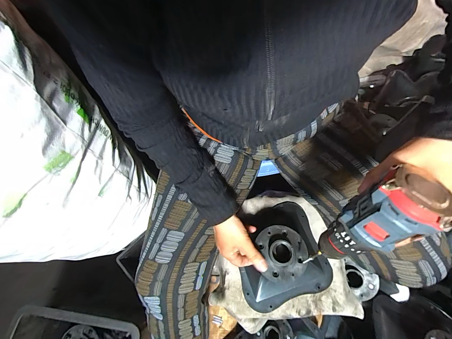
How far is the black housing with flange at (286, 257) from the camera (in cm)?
42.3
